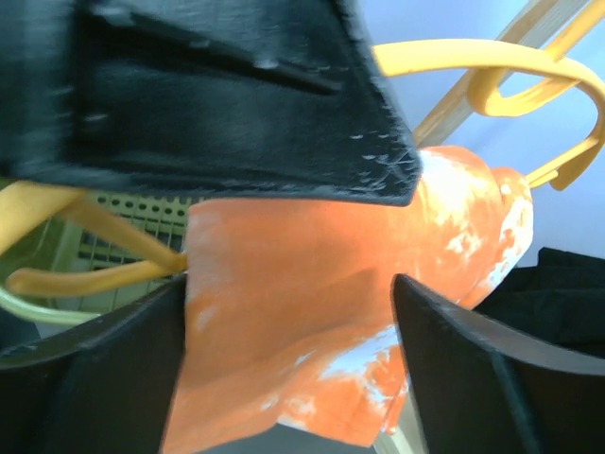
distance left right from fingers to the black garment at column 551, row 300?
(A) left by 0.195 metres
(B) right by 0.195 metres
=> B
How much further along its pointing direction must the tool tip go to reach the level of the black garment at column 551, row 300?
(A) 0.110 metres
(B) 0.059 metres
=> B
